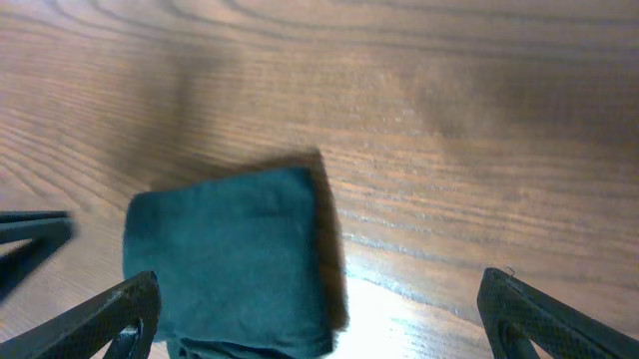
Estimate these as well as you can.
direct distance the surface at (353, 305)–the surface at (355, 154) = 113 mm
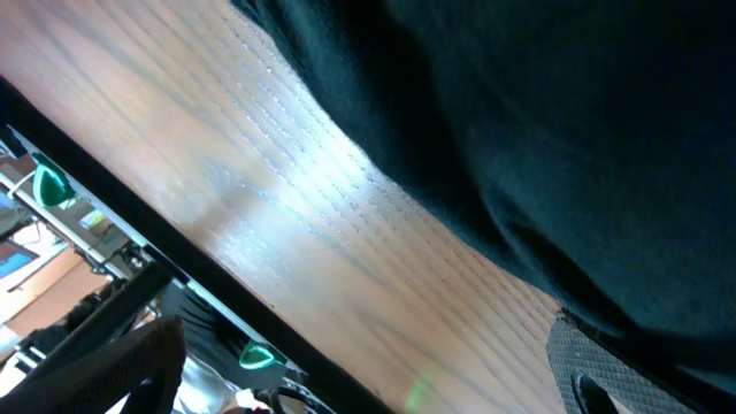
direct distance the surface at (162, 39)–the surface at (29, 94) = 222 mm
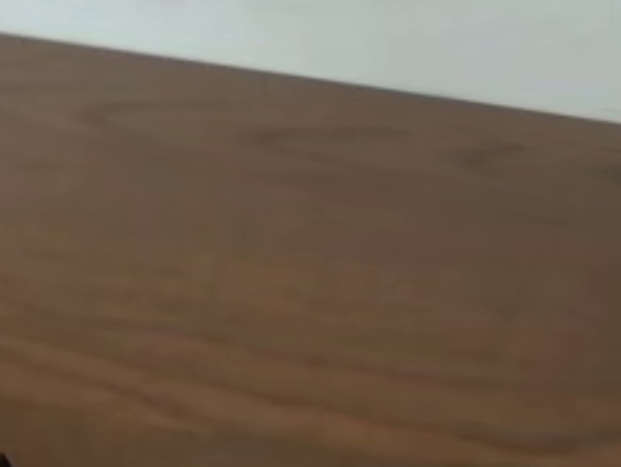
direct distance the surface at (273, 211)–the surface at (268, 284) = 66 mm
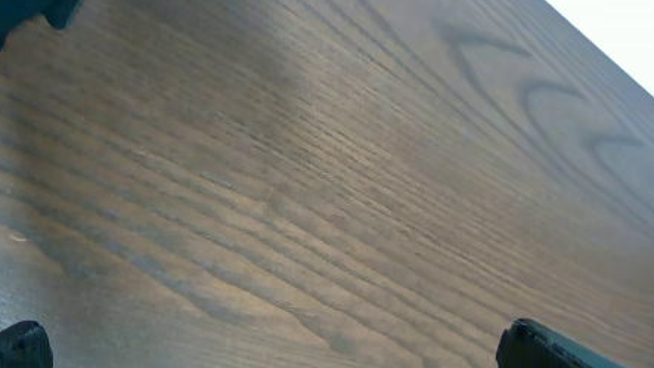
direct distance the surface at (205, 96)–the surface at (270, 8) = 74 mm
